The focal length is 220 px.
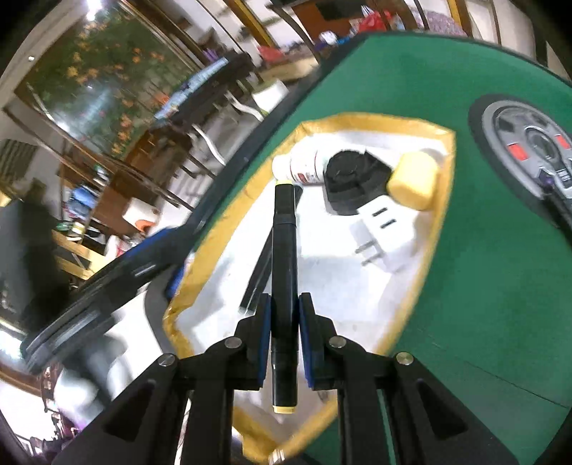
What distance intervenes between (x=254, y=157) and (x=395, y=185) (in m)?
0.225

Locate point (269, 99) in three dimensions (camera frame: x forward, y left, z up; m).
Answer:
(1.403, 0.109, 1.057)

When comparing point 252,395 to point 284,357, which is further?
point 252,395

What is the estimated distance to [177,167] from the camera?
69.38 inches

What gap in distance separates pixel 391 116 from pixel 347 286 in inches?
8.79

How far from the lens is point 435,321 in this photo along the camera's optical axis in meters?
0.125

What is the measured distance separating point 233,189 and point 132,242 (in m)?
2.530

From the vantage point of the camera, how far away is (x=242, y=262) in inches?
8.81

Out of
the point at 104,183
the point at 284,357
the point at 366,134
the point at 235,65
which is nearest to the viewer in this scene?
the point at 284,357

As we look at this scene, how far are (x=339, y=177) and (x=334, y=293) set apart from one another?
100 millimetres

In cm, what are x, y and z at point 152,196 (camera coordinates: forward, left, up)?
(232.0, 160.7, 55.2)

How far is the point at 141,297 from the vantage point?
30.4 cm

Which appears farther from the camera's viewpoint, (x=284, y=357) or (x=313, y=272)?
(x=313, y=272)

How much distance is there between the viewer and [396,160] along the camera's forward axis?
0.549ft

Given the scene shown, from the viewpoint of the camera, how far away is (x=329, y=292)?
17.2cm

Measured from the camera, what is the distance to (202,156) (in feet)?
7.094

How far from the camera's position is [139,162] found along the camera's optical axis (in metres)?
2.094

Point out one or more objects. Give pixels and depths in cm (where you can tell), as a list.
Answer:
- loose marker (259,271): 20.5 cm
- grey round disc (528,143)
